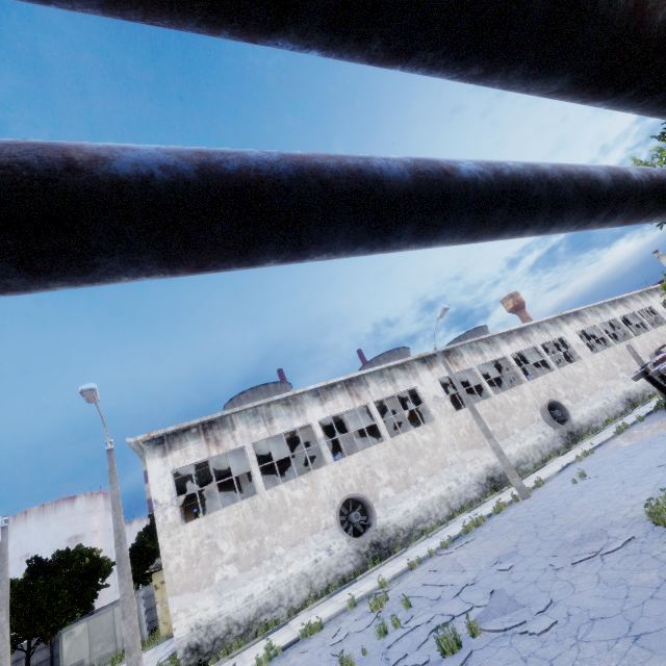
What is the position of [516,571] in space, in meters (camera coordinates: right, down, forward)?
(5.15, 6.70, 9.34)

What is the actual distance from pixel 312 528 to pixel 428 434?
9347 mm

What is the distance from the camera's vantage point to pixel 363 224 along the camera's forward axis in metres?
1.81

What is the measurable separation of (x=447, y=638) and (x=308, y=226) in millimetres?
9197

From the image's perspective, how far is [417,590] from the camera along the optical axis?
1121 centimetres

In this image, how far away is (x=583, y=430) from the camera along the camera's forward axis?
25859 mm

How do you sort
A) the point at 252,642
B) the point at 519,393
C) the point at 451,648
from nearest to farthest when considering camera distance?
the point at 451,648 < the point at 252,642 < the point at 519,393

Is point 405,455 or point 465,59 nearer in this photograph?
point 465,59

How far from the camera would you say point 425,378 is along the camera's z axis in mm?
24266

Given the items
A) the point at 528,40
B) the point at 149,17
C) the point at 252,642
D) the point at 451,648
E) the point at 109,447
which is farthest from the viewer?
the point at 252,642

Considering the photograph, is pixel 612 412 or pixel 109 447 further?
pixel 612 412

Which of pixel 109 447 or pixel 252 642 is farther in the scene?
pixel 252 642

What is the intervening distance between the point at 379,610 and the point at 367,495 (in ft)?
25.4

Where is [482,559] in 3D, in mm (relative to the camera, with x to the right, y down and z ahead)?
(5031, 7625, 11219)

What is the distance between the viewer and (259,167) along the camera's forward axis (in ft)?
5.01

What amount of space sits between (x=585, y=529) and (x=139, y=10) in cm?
1393

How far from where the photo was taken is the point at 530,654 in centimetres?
600

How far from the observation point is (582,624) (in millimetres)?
6113

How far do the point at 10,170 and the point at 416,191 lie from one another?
178 cm

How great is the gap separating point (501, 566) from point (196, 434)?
14.8 metres

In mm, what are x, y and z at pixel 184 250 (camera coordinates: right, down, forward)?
(-648, -361, 1455)

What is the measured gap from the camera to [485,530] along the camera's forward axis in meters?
14.5

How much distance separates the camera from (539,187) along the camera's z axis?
240 cm
